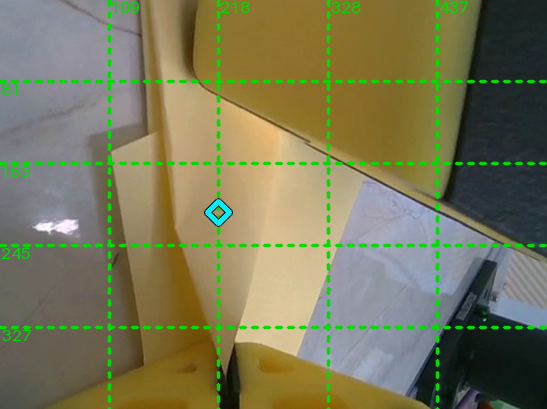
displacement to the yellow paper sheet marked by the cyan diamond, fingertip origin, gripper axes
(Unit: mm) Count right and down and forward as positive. [-2, -30, +10]
